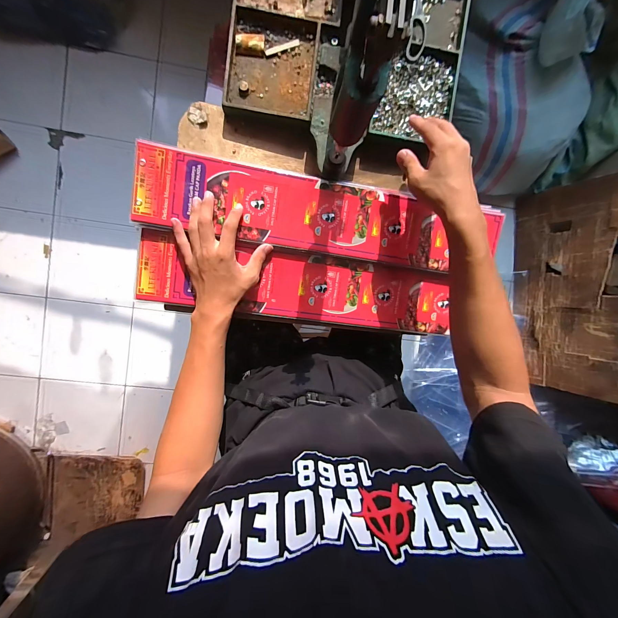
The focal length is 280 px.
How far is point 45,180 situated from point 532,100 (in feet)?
6.01

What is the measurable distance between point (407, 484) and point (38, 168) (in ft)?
5.37

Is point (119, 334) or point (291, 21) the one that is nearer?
point (291, 21)

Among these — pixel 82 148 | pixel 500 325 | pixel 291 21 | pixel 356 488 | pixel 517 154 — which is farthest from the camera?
pixel 82 148

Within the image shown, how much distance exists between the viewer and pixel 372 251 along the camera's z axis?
452 millimetres

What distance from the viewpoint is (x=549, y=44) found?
32.36 inches

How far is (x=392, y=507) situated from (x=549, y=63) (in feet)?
4.26

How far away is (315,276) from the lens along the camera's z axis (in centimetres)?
46.0

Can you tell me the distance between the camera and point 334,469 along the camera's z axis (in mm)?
243

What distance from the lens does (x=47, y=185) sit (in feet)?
3.70

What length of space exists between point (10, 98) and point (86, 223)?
1.810ft

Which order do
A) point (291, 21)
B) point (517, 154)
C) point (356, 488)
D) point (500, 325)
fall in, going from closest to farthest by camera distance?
point (356, 488) < point (500, 325) < point (291, 21) < point (517, 154)

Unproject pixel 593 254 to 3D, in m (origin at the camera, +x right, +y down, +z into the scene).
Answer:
(1.081, -0.210, 1.055)

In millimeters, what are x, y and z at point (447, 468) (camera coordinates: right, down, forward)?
(123, 141, 248)

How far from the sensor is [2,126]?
1.07 meters

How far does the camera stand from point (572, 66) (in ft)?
2.95

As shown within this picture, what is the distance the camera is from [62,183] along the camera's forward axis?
3.720 feet

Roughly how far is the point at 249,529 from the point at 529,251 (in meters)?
1.51

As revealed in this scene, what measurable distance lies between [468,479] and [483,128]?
1.15 m

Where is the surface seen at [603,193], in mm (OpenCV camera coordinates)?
(1089, -431, 1024)

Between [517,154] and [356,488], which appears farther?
[517,154]

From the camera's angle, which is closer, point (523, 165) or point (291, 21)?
point (291, 21)

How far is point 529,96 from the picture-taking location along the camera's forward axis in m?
0.90
